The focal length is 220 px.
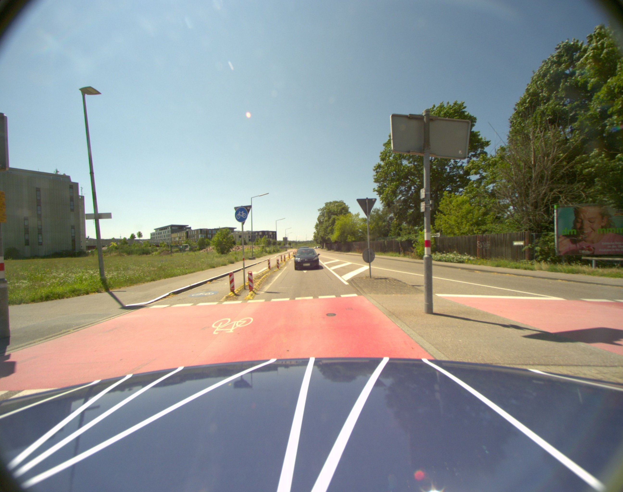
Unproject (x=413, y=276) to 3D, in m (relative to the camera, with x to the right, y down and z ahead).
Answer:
(5.10, 1.40, 11.10)

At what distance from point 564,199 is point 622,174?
2272 mm

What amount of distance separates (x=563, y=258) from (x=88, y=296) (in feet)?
71.9

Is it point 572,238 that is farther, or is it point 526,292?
point 572,238

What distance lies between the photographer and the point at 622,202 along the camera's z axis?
10.7m

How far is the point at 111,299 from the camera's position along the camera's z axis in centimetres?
762

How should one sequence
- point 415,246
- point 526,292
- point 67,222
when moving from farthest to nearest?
point 67,222, point 415,246, point 526,292

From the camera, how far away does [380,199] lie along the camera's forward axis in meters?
31.2

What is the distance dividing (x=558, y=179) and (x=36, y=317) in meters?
24.5

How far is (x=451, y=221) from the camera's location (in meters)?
19.5

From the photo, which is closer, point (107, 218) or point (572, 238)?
point (107, 218)

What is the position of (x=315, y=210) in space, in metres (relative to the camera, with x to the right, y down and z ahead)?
(0.79, -12.11, 69.69)

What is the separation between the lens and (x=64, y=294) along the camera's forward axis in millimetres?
7616

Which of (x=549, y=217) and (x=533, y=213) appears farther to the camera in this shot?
(x=549, y=217)

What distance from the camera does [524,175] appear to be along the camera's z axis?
12.9m

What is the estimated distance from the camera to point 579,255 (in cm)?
1142

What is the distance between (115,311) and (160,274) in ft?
20.9

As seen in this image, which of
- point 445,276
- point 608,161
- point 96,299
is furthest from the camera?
point 608,161

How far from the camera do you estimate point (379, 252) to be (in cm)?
3070

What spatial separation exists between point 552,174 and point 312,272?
50.0 feet

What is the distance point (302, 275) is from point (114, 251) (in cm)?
7766

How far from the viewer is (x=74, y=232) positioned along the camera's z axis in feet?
225

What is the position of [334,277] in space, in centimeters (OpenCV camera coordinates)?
(111, 144, 1092)
